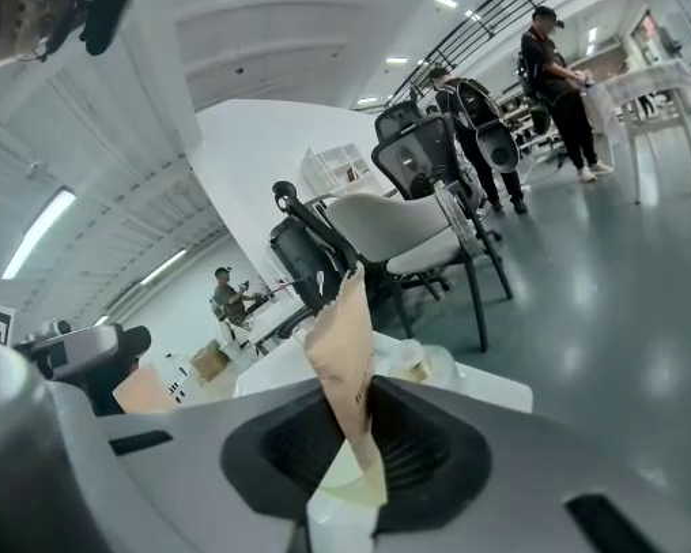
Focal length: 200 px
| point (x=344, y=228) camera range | 74 cm. |
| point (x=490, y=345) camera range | 68 cm. |
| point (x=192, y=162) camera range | 168 cm. |
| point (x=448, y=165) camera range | 106 cm. |
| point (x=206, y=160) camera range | 172 cm. |
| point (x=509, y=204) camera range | 175 cm. |
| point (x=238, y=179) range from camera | 239 cm. |
